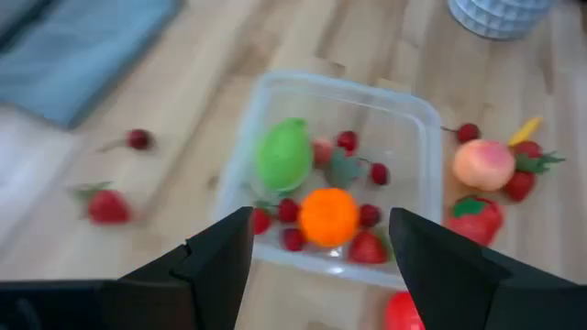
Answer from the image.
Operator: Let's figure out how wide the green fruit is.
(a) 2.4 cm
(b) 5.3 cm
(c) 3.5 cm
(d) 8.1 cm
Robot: (b) 5.3 cm
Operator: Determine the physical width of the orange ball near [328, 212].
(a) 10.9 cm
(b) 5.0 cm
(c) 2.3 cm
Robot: (b) 5.0 cm
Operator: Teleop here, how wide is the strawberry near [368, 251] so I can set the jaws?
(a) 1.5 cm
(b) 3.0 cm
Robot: (b) 3.0 cm
